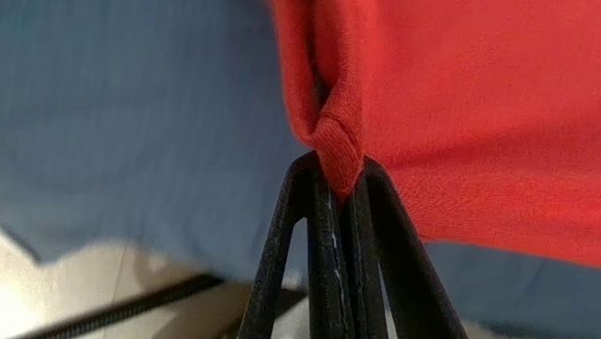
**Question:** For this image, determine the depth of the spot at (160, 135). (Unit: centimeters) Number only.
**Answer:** 22.4

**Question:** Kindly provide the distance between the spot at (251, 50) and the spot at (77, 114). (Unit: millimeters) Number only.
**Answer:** 69

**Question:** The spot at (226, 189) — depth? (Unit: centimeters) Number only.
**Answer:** 24.1

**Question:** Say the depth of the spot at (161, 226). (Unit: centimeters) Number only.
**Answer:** 26.0

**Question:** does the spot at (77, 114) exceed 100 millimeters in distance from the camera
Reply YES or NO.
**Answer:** YES.

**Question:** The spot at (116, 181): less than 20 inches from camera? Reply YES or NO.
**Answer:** YES.

